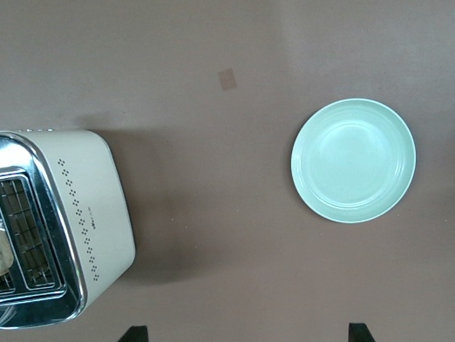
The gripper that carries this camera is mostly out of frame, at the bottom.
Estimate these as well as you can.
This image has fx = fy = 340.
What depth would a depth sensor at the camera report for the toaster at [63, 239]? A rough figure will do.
16 inches
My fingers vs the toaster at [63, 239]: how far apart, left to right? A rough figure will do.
left 10 inches
